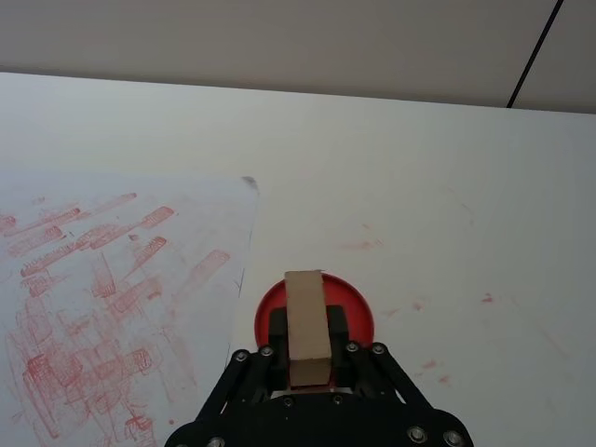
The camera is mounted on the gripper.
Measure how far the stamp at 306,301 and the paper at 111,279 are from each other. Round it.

Approx. 5 inches.

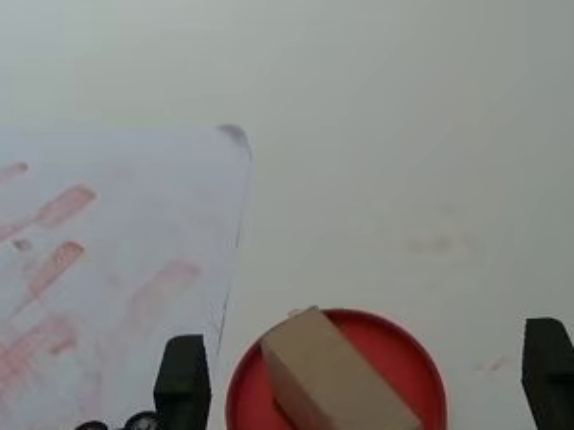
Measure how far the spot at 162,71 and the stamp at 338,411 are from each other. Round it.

Approx. 8 inches.

